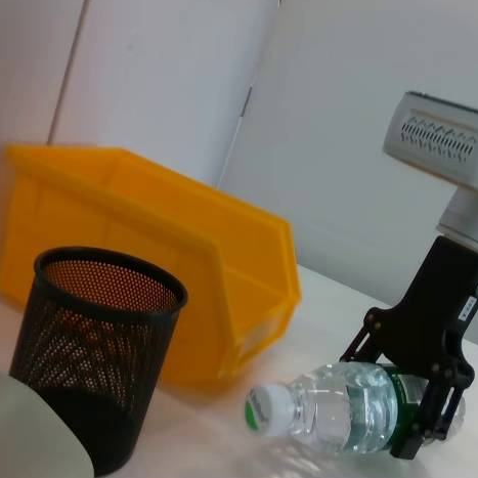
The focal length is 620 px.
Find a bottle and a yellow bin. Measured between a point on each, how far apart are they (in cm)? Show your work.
Bottle: pixel (345, 407), depth ≈ 41.7 cm
Yellow bin: pixel (111, 199), depth ≈ 44.0 cm
Difference across the image ≈ 21.6 cm
Depth difference = 44.0 - 41.7 = 2.3 cm
Straight-line distance = √(difference across the image² + depth difference²) = √(21.6² + 2.3²) = 21.7 cm
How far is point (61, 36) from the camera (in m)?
0.493
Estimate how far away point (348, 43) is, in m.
0.846
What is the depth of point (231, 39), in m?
0.775
